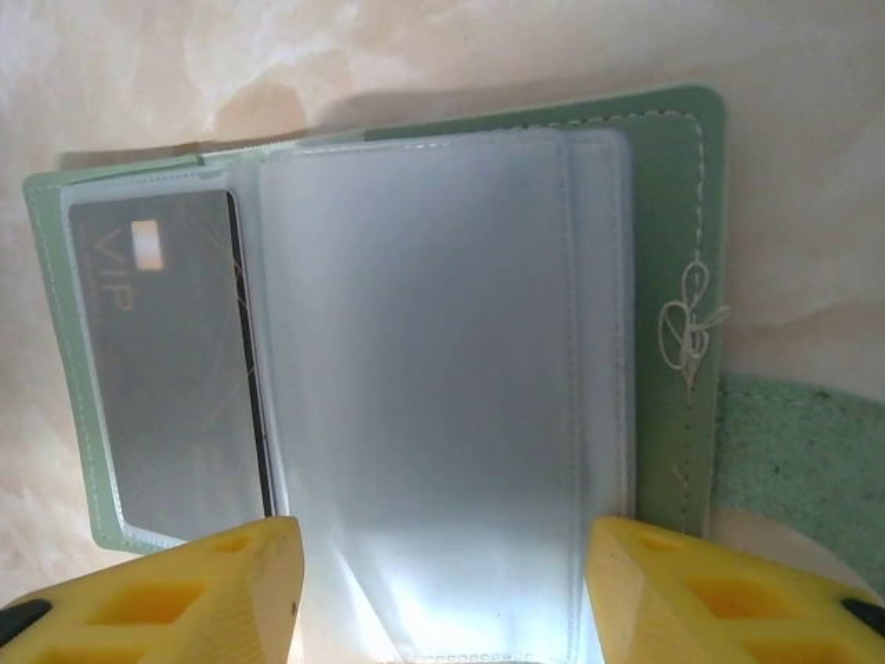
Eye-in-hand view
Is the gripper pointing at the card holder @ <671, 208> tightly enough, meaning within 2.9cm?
No
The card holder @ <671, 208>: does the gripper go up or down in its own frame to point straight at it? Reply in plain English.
In the gripper's own frame, pointing straight at the card holder @ <671, 208> requires the gripper to move up.
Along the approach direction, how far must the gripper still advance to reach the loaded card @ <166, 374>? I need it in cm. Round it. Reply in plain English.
The gripper's remaining advance to be level with the loaded card @ <166, 374> is 4cm.
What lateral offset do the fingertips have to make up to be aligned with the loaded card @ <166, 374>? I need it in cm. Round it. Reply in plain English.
Measured sideways from the fingers, the position of the loaded card @ <166, 374> is 7cm to the left.
